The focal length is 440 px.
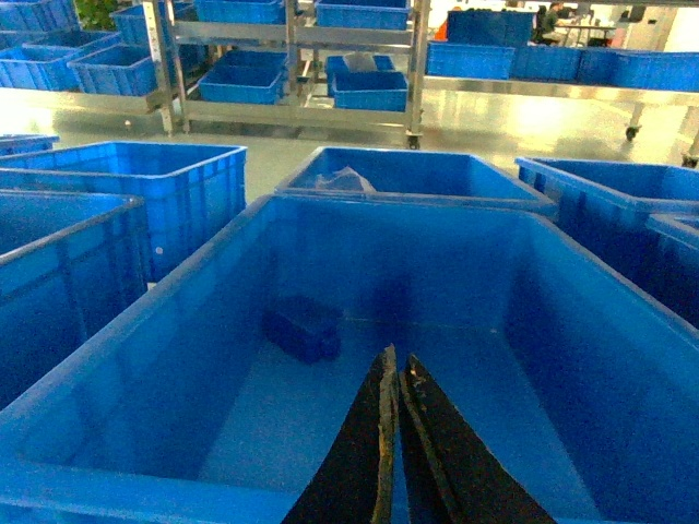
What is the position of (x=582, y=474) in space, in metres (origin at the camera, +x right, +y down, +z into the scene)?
(0.175, 0.157, 0.342)

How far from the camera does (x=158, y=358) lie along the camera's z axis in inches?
9.92

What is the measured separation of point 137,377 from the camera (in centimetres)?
22.7

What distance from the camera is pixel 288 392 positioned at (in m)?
0.433

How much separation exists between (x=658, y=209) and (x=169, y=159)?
3.054 feet

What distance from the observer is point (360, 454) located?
69 millimetres

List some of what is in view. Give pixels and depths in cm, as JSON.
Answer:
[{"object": "blue bin", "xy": [132, 497], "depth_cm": 13.4}]

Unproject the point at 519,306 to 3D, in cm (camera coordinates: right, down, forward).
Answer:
(18.2, 3.8, 50.0)

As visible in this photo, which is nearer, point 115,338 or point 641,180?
point 115,338

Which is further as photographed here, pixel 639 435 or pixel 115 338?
pixel 639 435

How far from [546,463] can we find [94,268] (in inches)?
17.13

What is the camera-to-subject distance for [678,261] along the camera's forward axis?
0.472 metres

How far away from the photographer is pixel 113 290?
1.460 feet

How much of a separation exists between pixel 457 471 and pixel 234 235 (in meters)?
0.341

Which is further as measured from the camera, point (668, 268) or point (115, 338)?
point (668, 268)

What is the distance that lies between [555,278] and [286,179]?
1.187 ft

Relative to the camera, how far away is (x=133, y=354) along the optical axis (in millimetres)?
224

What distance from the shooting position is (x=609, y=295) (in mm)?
325
